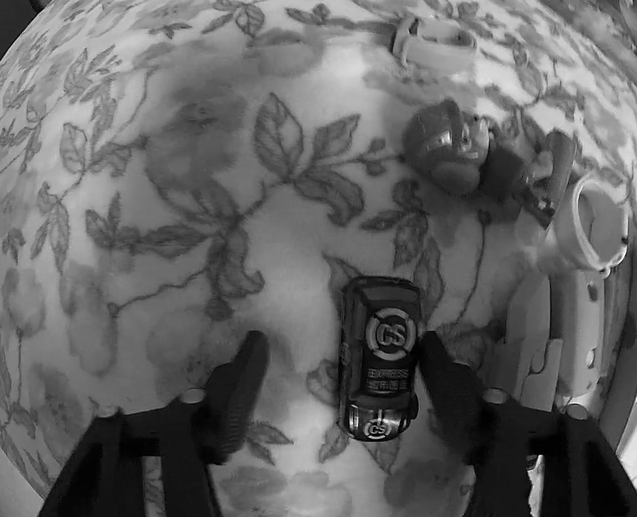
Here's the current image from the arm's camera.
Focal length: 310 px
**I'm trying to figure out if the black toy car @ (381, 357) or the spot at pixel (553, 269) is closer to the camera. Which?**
The black toy car @ (381, 357)

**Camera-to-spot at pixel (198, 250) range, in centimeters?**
13.5 cm

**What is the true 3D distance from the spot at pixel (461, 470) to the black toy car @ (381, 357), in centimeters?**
9.3 cm

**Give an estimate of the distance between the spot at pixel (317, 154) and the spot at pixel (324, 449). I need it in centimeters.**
14.0 cm

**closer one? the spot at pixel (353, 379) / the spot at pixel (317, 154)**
The spot at pixel (353, 379)

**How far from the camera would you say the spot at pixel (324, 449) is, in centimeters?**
12.2 cm

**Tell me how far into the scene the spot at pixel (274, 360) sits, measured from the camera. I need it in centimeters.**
12.8 cm

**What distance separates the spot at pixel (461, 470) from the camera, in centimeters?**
11.9 cm

